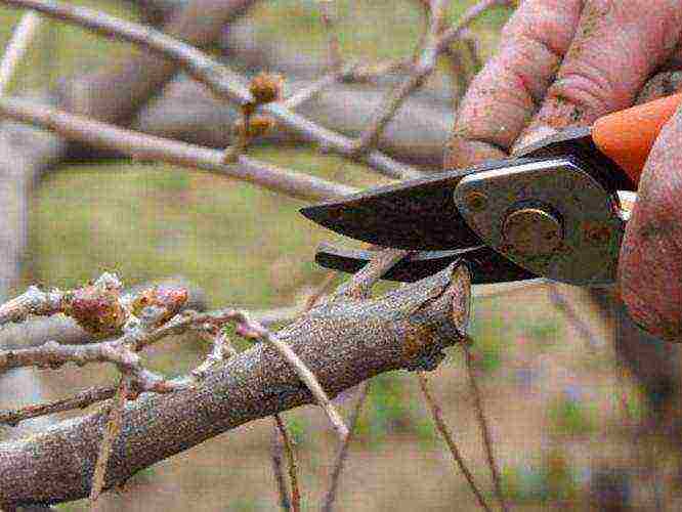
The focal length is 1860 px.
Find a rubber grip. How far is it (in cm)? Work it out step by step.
Position in the image: (634, 132)
Edges: (607, 155), (681, 92)
Size in the image = √((681 − 607)² + (155 − 92)²) = 97 px
Physical size ≈ 2.7 cm
Depth = focal length × physical size / size in the image = 1860 × 2.7 / 97 = 51.8 cm
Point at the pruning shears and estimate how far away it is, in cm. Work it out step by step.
Position in the image: (509, 207)
Edges: (315, 256), (638, 176)
Size in the image = √((638 − 315)² + (256 − 176)²) = 333 px
Physical size ≈ 9.5 cm
Depth = focal length × physical size / size in the image = 1860 × 9.5 / 333 = 53.1 cm
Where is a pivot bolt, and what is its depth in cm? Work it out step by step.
Position in the image: (533, 231)
Edges: (503, 226), (562, 237)
Size in the image = √((562 − 503)² + (237 − 226)²) = 60 px
Physical size ≈ 1.7 cm
Depth = focal length × physical size / size in the image = 1860 × 1.7 / 60 = 52.7 cm
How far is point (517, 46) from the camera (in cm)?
59.4
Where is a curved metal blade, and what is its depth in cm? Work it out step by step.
Position in the image: (405, 212)
Edges: (306, 216), (529, 161)
Size in the image = √((529 − 306)² + (216 − 161)²) = 230 px
Physical size ≈ 6.6 cm
Depth = focal length × physical size / size in the image = 1860 × 6.6 / 230 = 53.4 cm
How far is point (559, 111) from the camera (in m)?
0.57
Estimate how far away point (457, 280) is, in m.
0.48
